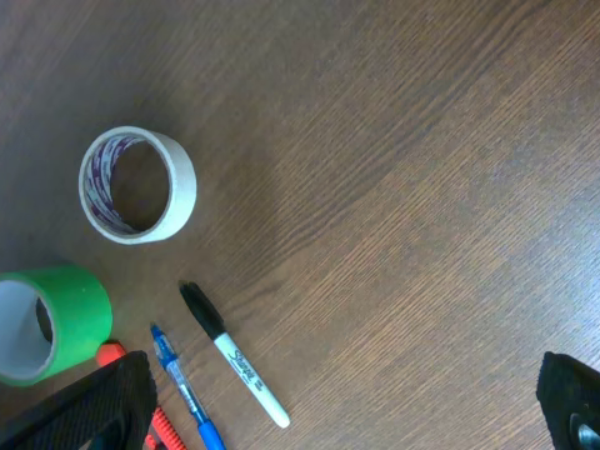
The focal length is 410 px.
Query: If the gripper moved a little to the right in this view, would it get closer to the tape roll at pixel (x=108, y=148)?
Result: no
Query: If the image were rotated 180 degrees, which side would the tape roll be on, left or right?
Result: right
